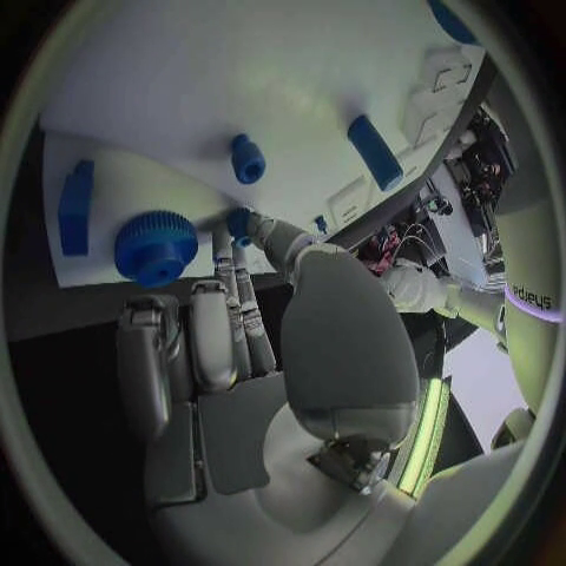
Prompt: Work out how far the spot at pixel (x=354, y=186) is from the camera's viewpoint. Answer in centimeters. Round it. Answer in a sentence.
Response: The estimated depth of the spot at pixel (x=354, y=186) from the camera is 16 centimeters.

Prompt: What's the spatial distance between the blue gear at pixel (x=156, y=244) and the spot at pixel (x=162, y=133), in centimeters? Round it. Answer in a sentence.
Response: In the real scene, the blue gear at pixel (x=156, y=244) and the spot at pixel (x=162, y=133) are separated by 6 centimeters, point to point.

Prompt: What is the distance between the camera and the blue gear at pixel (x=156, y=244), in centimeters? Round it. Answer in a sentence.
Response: The blue gear at pixel (x=156, y=244) is at a depth of 8 centimeters.

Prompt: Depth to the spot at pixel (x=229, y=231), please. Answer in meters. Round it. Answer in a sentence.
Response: The spot at pixel (x=229, y=231) appears at a camera distance of 0.12 meters.

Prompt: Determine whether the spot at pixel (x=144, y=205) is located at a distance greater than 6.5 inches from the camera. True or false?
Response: False.

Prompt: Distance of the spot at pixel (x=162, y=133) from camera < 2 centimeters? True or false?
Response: False.

